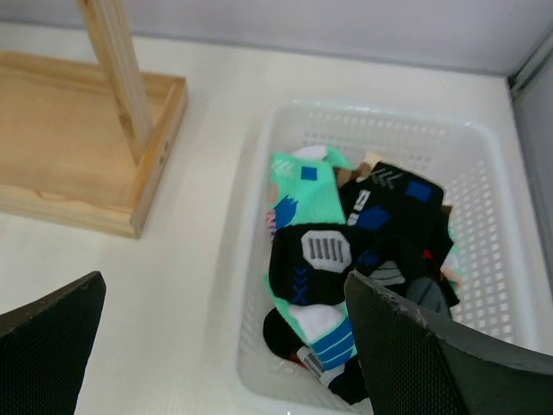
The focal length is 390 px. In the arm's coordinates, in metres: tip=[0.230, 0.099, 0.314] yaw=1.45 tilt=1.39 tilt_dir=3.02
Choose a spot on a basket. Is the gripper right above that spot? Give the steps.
Basket: pixel (456, 153)
Spot straight below the gripper: (230, 370)
Offset right in the image: about 0.271 m
Offset up in the image: about 0.247 m
Image right, in the arm's axes = (cos(yaw), sin(yaw)) = (cos(1.45), sin(1.45)) = (0.121, 0.993)
Image up, in the arm's axes = (-sin(yaw), cos(yaw)) = (-0.993, 0.121)
Move = offset right * image right + offset up * image up = 0.271 * (0.121, 0.993) + 0.247 * (-0.993, 0.121) = (-0.212, 0.299) m
Target = tip + move = (0.230, 0.099) + (-0.212, 0.299) = (0.018, 0.398) m
Distance to move = sqrt((-0.212)^2 + 0.299^2) = 0.367 m
Lined up (within 0.02 m)? 0.367 >= 0.02, so no
